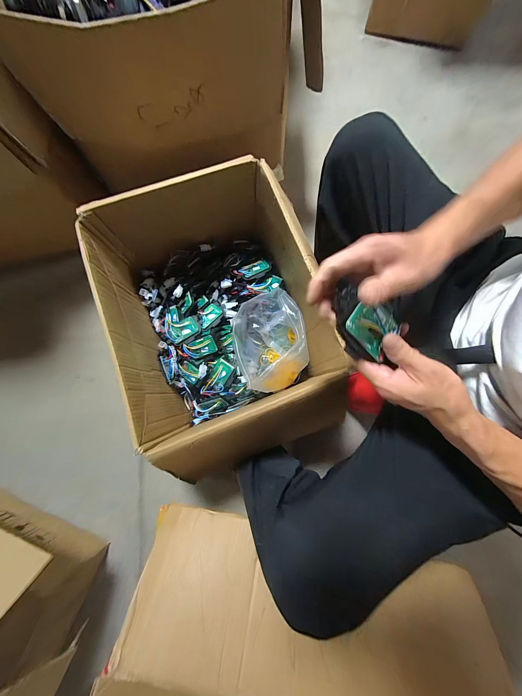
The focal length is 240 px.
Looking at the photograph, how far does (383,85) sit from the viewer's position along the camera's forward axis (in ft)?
3.409

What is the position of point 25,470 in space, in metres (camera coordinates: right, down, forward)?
(-0.739, 0.386, 0.751)

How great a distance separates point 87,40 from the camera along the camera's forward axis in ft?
1.406

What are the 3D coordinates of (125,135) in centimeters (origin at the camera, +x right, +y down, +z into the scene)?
(-33.1, -51.8, 58.4)

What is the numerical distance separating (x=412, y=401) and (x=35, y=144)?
903 mm

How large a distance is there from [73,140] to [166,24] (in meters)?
0.355

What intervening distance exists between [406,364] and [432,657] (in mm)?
487

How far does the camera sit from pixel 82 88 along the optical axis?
493mm

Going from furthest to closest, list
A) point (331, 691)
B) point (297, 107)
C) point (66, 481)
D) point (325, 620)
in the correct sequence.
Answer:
1. point (297, 107)
2. point (66, 481)
3. point (331, 691)
4. point (325, 620)

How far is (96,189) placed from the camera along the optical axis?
26.77 inches

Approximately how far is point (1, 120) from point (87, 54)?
0.754 ft

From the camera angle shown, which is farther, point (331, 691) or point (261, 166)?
point (261, 166)

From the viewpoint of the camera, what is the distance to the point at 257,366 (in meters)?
0.688

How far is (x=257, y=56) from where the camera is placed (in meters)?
0.515

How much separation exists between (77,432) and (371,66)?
1.898m

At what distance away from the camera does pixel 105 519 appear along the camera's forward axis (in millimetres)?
735

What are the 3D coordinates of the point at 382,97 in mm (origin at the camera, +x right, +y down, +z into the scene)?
(535, -1100, 1052)

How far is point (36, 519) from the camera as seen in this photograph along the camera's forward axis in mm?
670

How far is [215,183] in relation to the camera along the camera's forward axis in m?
0.539

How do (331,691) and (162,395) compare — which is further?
(162,395)

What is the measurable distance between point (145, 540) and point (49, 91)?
1.167 m

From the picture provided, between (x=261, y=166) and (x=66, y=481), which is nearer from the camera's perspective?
(x=261, y=166)

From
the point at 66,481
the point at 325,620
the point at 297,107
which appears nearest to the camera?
the point at 325,620
